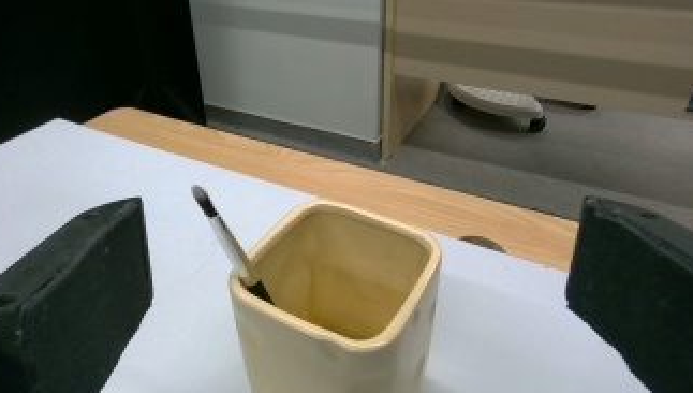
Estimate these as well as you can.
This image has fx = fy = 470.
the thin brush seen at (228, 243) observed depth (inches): 7.7
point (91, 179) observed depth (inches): 18.7
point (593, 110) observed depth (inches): 78.2
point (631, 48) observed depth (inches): 46.2
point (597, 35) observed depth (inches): 46.8
